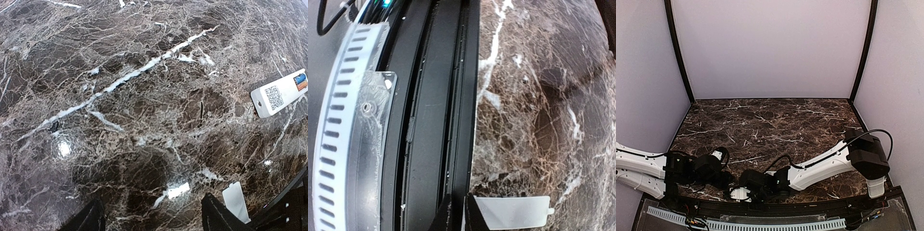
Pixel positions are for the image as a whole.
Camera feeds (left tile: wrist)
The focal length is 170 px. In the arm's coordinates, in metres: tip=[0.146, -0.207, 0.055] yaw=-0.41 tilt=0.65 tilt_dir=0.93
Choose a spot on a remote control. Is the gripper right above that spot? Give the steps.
Remote control: pixel (281, 94)
Spot straight below the gripper: (145, 188)
Error right in the picture: about 0.167 m
Error up in the picture: about 0.090 m
Picture right, in the arm's axes = (cos(yaw), sin(yaw)) = (cos(-0.41), sin(-0.41)) = (0.917, -0.399)
Picture up, in the arm's axes = (-sin(yaw), cos(yaw)) = (0.399, 0.917)
Move = error right * picture right + error up * picture up = 0.167 * (0.917, -0.399) + 0.090 * (0.399, 0.917) = (0.189, 0.016) m
Goal = tip + move = (0.146, -0.207) + (0.189, 0.016) = (0.335, -0.191) m
Distance to move = sqrt(0.189^2 + 0.016^2) = 0.190 m
Lined up (within 0.02 m)? 0.190 >= 0.02, so no
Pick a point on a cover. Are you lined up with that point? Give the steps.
Cover: pixel (236, 201)
Spot straight below the gripper: (145, 188)
Error right in the picture: about 0.098 m
Error up in the picture: about -0.027 m
Picture right, in the arm's axes = (cos(yaw), sin(yaw)) = (cos(-0.41), sin(-0.41)) = (0.917, -0.399)
Picture up, in the arm's axes = (-sin(yaw), cos(yaw)) = (0.399, 0.917)
Move = error right * picture right + error up * picture up = 0.098 * (0.917, -0.399) + (-0.027) * (0.399, 0.917) = (0.079, -0.064) m
Goal = tip + move = (0.146, -0.207) + (0.079, -0.064) = (0.225, -0.271) m
Distance to move = sqrt(0.079^2 + (-0.064)^2) = 0.102 m
Lined up (within 0.02 m)? 0.102 >= 0.02, so no
